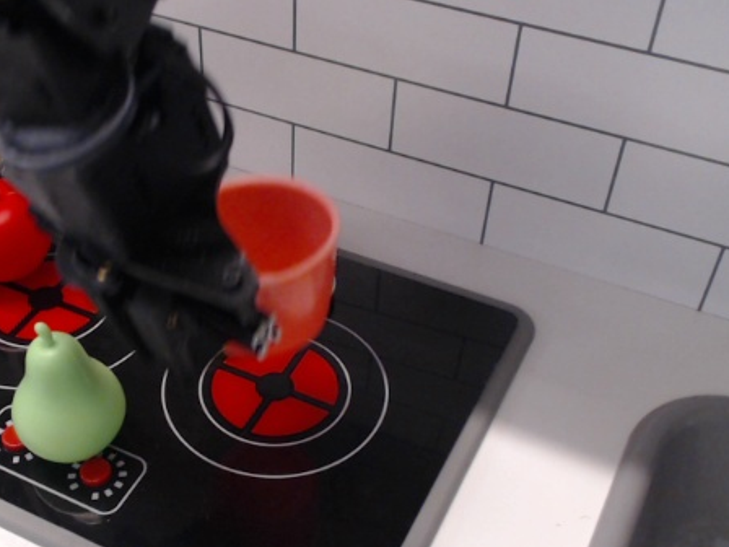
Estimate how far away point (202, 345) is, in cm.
32.4
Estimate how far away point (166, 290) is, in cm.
28.8
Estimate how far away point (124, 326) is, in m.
0.332
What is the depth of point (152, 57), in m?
0.256
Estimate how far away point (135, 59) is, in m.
0.240
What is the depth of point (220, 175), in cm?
29.0
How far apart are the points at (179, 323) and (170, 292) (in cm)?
1.1
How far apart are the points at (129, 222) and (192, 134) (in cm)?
3.0
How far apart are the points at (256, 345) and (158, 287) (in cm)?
3.4
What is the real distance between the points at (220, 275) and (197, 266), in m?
0.008
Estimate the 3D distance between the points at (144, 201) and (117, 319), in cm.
6.5
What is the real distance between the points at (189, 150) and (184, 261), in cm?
3.1
